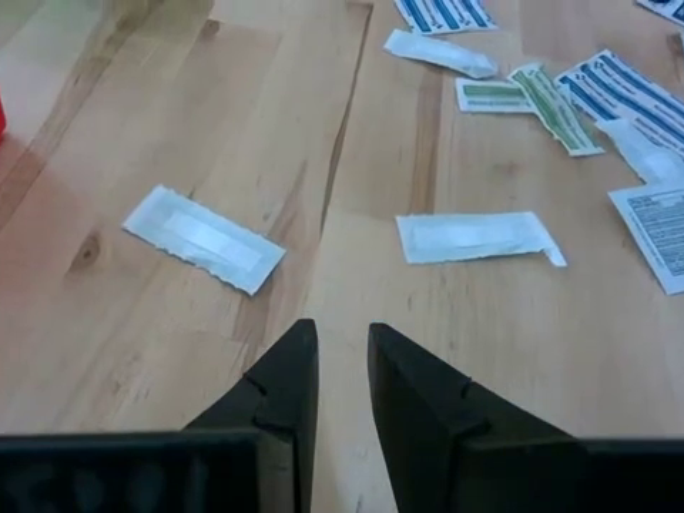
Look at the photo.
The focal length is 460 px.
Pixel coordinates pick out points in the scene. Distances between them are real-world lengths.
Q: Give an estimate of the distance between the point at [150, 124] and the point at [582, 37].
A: Approximately 249 mm.
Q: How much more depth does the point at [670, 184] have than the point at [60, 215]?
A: About 52 mm further away.
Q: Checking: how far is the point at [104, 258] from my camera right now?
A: Close to 163 mm.
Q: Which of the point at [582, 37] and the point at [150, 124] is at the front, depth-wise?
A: I'd say the point at [150, 124].
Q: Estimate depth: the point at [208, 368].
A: Estimated at 148 mm.
